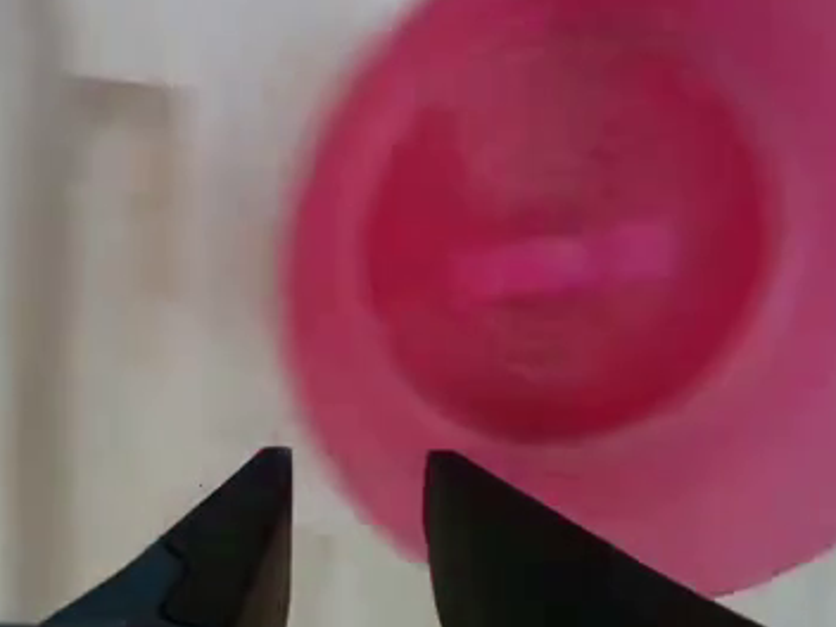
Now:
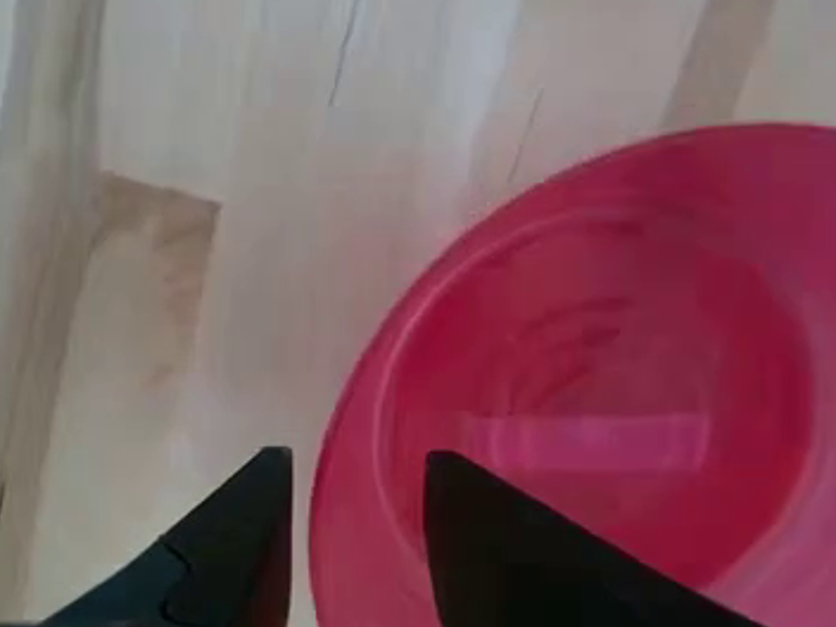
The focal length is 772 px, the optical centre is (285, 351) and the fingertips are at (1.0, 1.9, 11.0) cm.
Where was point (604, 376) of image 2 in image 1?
[562, 200]
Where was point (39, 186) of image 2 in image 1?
[27, 98]
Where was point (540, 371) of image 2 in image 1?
[498, 207]
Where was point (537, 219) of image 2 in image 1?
[457, 42]
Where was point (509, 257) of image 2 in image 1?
[444, 97]
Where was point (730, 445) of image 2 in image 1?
[695, 254]
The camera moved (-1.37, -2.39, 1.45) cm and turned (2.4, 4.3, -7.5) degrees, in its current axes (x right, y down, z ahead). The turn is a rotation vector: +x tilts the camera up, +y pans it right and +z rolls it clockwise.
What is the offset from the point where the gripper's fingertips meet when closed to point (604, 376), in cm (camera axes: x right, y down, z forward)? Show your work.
In image 1: (562, 200)
Lens distortion: small
With the camera's turn undone = (562, 200) rotated by (-2.4, -4.3, 7.5) degrees = (511, 269)
Shift in y = 269 - 376 = -107 px
Pixels from centre = 269 - 351 = -82 px
Depth = (focal length × move down - pixels from centre × move ahead) / shift = (772 × (-2.39) - (-82) × 1.45) / (-107) = (-1845.08 - (-118.9)) / (-107) = -1726.18 / (-107) = 16.1 cm
Right of the camera = (x - centre x) × depth / focal length = (604 - 285) × 16.1 / 772 = 6.7 cm
Down from the camera = (y - centre y) × depth / focal length = (376 - 351) × 16.1 / 772 = 0.5 cm
Offset = (right, down, depth) - fingertips = (6.7, 0.5, 16.1) - (1.0, 1.9, 11.0) = (5.7, -1.4, 5.1) cm
Between the fingers? no
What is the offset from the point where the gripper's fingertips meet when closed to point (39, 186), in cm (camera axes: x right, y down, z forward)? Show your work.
In image 1: (27, 98)
Lens distortion: small
With the camera's turn undone = (27, 98) rotated by (-2.4, -4.3, 7.5) degrees = (-1, 92)
Shift in y = 92 - 186 = -94 px
Pixels from centre = 92 - 351 = -259 px
Depth = (focal length × move down - pixels from centre × move ahead) / shift = (772 × (-2.39) - (-259) × 1.45) / (-94) = (-1845.08 - (-375.55)) / (-94) = -1469.53 / (-94) = 15.6 cm
Right of the camera = (x - centre x) × depth / focal length = (39 - 285) × 15.6 / 772 = -5.0 cm
Down from the camera = (y - centre y) × depth / focal length = (186 - 351) × 15.6 / 772 = -3.3 cm
Offset = (right, down, depth) - fingertips = (-5.0, -3.3, 15.6) - (1.0, 1.9, 11.0) = (-6.0, -5.2, 4.6) cm
Between the fingers? no
